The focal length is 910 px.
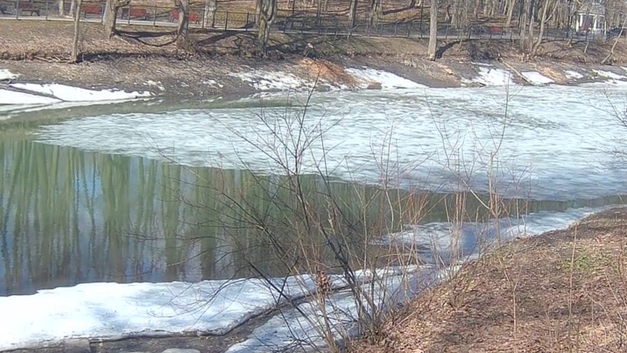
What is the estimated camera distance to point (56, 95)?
92.3ft

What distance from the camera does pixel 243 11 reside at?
149 feet

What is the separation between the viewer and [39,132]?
883 inches

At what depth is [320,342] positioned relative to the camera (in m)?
8.69

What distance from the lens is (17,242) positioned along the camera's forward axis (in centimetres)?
1290

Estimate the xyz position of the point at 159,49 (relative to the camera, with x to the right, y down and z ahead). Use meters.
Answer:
(-5.66, -4.69, 33.99)

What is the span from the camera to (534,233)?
13.4 meters

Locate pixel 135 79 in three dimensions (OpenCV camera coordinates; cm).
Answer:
(-593, -325, 3081)

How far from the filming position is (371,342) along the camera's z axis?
7.51 m

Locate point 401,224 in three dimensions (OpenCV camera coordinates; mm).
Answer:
(728, 398, 7528)

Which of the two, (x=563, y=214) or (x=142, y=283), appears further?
(x=563, y=214)

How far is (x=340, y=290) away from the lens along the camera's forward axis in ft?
33.6

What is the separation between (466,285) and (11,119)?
1857cm

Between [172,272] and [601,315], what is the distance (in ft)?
19.7

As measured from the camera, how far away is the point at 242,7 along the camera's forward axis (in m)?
48.4

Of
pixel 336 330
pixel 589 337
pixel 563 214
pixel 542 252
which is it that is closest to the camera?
pixel 589 337

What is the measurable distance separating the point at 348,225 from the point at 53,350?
325 centimetres

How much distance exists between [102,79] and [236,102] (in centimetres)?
441

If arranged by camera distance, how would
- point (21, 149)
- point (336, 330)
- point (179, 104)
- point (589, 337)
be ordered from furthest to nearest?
point (179, 104)
point (21, 149)
point (336, 330)
point (589, 337)

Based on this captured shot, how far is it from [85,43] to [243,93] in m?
5.77

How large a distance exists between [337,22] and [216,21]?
8.62 m

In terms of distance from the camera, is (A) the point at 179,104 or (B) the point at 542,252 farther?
(A) the point at 179,104
